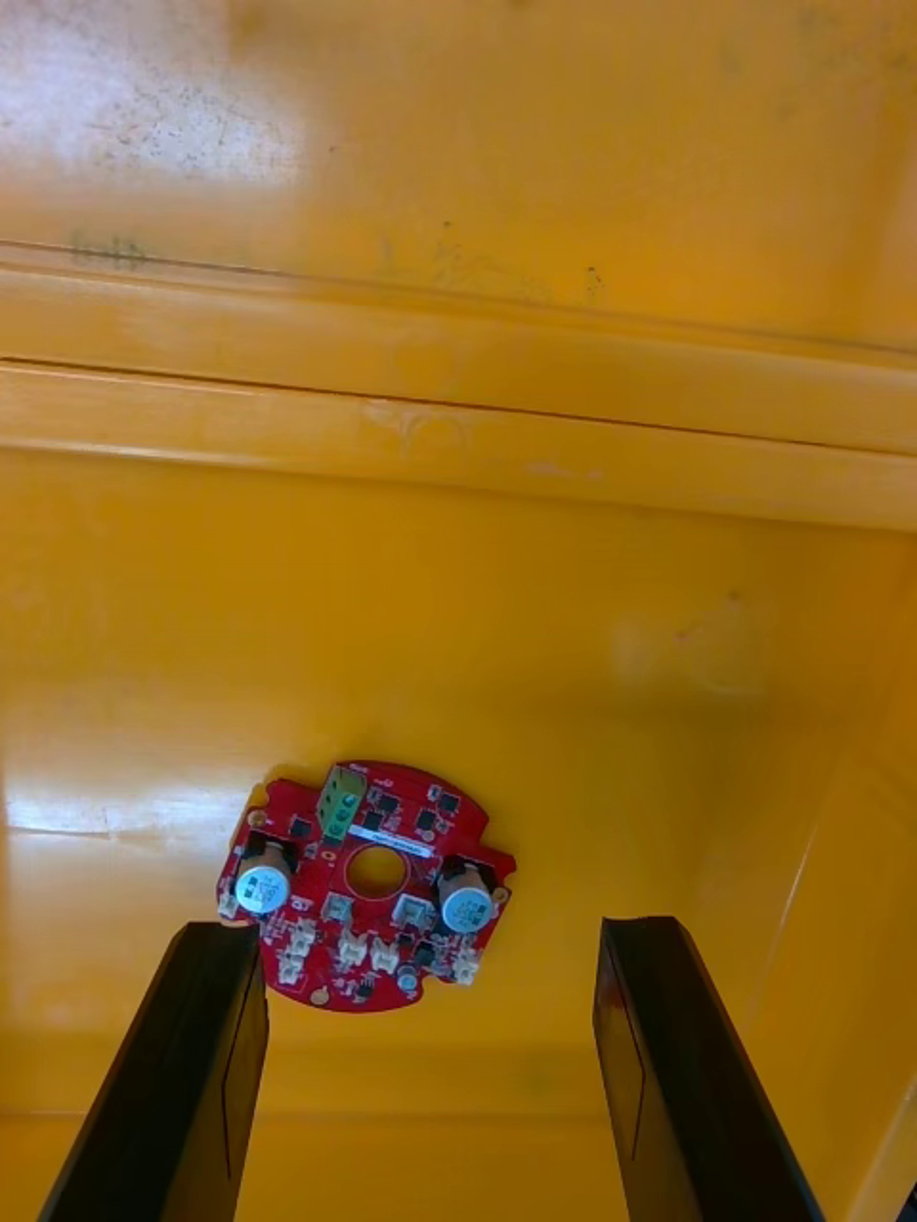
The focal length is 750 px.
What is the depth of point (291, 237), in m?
0.181
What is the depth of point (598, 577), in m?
0.219
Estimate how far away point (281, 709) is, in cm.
22.8
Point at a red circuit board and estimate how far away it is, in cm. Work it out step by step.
Position in the image: (409, 936)
Endpoints: (233, 839), (492, 934)
Apparent size = √((492 − 233)² + (934 − 839)²) = 276 px
Actual size ≈ 9.2 cm
Distance from the camera = focal length × actual size ÷ apparent size = 750 × 9.2 ÷ 276 = 25.0 cm
